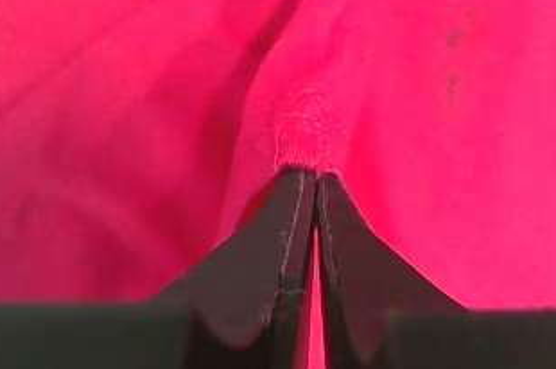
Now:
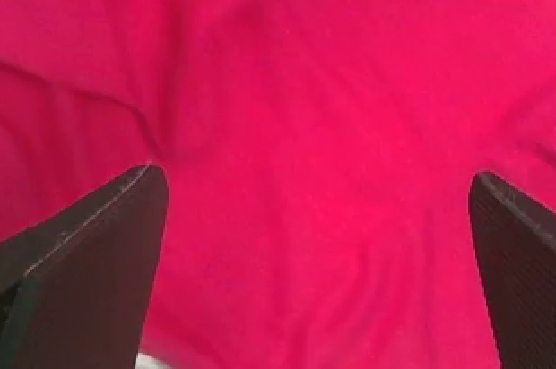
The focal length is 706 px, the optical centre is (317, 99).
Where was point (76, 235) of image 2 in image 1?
on the gripper
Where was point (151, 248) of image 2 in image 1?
on the gripper
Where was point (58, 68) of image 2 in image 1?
hidden
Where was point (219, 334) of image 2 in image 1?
out of view
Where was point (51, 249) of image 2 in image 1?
on the gripper
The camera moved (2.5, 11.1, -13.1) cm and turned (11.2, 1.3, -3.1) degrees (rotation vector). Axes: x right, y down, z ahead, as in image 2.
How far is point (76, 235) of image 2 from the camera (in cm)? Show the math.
In image 1: it moves with the camera, so can't triangulate
Depth by eye ≈ 10.3 cm
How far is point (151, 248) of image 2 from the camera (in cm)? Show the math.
In image 1: it moves with the camera, so can't triangulate
Depth by eye ≈ 14.1 cm
